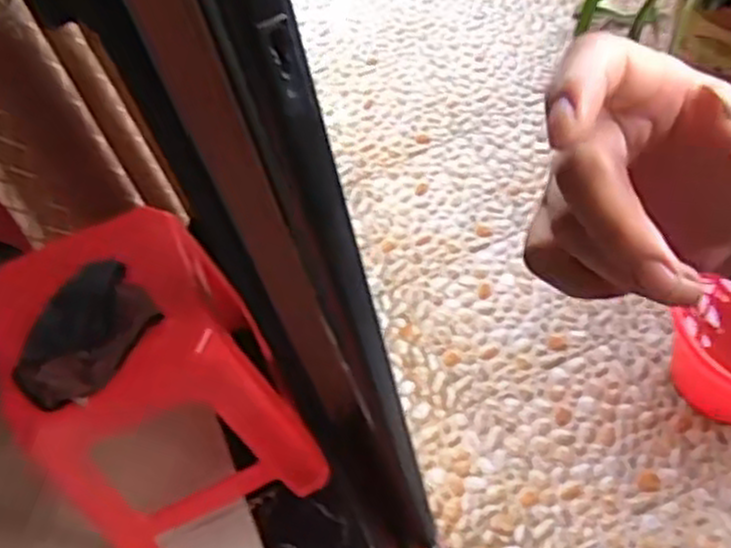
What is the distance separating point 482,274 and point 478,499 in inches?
18.50

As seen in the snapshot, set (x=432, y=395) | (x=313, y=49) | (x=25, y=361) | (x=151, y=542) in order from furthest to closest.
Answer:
1. (x=313, y=49)
2. (x=432, y=395)
3. (x=151, y=542)
4. (x=25, y=361)

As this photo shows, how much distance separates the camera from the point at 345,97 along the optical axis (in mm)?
1999

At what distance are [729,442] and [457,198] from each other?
73.6cm

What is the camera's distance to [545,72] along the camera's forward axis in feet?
6.219

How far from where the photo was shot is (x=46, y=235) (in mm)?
1372

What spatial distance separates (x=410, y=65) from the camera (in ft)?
6.630

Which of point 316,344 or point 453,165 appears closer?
point 316,344

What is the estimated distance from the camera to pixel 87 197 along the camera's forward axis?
137.4cm

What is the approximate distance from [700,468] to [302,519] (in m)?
0.686

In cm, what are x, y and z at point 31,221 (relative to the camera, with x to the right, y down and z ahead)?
(-54.2, -8.5, 130.2)

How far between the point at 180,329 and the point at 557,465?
0.706 m

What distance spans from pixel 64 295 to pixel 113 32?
1.422ft

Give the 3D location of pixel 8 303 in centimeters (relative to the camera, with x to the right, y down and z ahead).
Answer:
(-49.1, 4.1, 110.1)

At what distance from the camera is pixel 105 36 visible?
0.745m

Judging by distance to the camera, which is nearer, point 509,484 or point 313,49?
point 509,484

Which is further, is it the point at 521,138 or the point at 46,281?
the point at 521,138

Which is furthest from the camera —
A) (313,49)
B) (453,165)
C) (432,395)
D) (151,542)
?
(313,49)

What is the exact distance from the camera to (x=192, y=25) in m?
0.723

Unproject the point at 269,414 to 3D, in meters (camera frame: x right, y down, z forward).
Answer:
(-0.146, 0.214, 1.206)

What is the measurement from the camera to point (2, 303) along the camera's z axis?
1103 millimetres

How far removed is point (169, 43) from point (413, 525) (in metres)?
0.889

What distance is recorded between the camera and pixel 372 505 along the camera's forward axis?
131.8 cm
